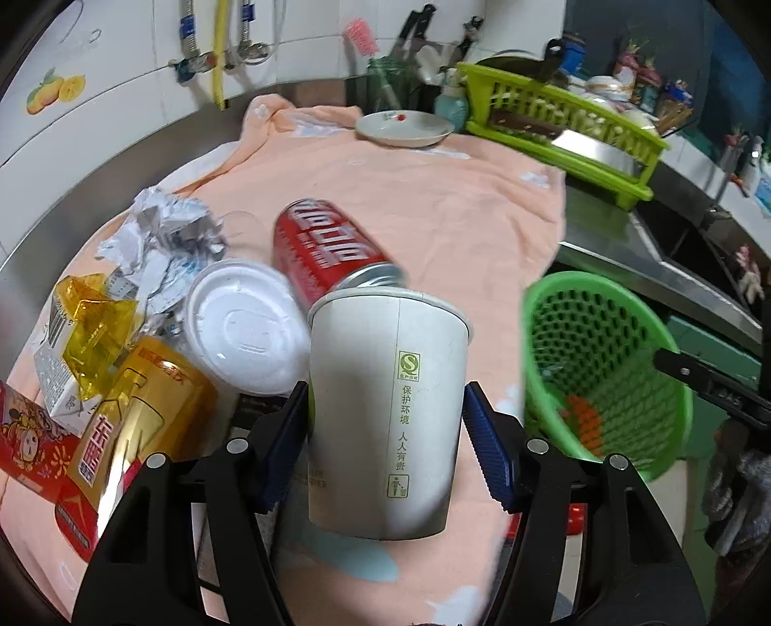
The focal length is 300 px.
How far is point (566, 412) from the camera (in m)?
0.455
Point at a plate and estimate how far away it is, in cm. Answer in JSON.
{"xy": [405, 128], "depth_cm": 51.0}
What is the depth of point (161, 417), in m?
0.108
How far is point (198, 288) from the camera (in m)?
0.154
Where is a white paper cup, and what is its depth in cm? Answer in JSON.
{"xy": [385, 413], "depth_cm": 8.7}
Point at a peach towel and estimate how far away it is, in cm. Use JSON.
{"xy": [433, 216], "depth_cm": 31.2}
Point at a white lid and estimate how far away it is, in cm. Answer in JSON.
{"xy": [245, 328], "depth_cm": 17.4}
